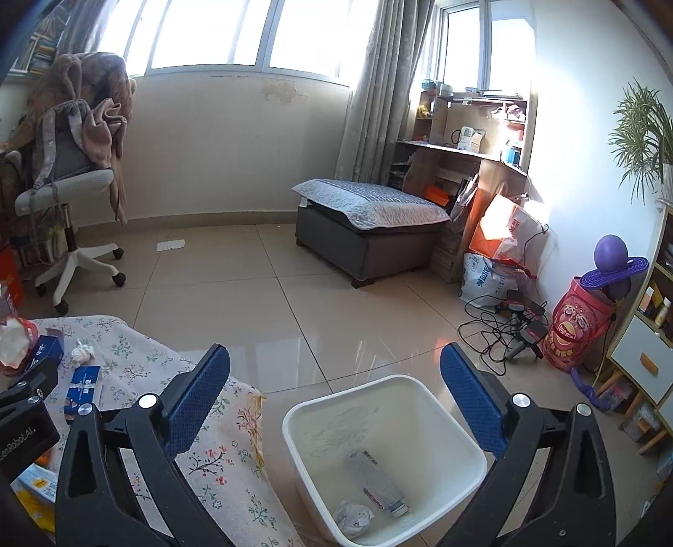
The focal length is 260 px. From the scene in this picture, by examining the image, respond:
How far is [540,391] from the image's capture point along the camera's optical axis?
2.100 feet

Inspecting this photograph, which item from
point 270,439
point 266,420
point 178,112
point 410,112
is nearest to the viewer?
point 270,439

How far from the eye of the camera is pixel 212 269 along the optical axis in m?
1.089

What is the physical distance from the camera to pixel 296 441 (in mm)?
325

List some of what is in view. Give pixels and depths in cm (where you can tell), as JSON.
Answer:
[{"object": "crumpled tissue", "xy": [353, 516]}, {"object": "white bin", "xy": [399, 435], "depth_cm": 39.1}, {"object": "squashed tube", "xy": [376, 481], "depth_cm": 38.6}, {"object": "red canister", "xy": [576, 324]}, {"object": "padded ottoman", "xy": [369, 223], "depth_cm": 95.4}]

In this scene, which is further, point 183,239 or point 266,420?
point 183,239

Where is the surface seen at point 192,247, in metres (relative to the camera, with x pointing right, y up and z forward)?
(-0.786, 0.150, 1.255)

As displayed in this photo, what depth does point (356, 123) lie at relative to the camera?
139.3 cm

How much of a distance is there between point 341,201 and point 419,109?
4.451 ft

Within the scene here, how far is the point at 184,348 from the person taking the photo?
0.663 metres

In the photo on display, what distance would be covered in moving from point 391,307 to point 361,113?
3.795 ft

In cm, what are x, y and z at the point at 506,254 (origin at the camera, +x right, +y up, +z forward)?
(78.4, 9.4, 101.7)

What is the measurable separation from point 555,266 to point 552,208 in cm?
29.1

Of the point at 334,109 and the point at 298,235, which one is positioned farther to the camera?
the point at 334,109

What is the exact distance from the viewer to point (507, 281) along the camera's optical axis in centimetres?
103.0

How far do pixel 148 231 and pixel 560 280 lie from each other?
2.396 meters

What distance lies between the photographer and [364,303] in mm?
1033

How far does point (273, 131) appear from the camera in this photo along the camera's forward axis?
4.799 feet
